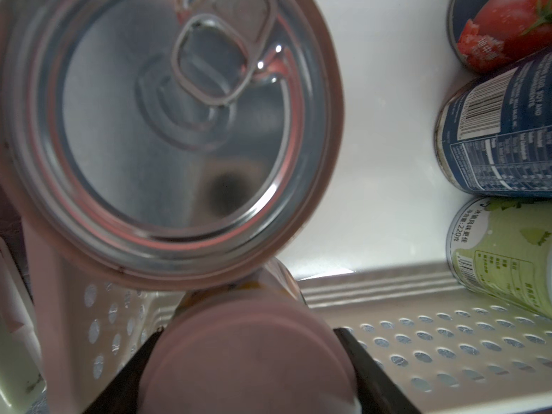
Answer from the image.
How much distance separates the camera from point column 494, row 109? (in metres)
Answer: 0.159 m.
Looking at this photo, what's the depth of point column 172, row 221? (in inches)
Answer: 2.4 in.
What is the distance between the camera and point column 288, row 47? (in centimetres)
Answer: 6.4 cm.
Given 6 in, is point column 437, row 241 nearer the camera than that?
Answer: Nope.
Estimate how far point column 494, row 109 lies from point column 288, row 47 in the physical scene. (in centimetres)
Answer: 15.9 cm.
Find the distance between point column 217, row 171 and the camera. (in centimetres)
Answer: 6.3 cm.
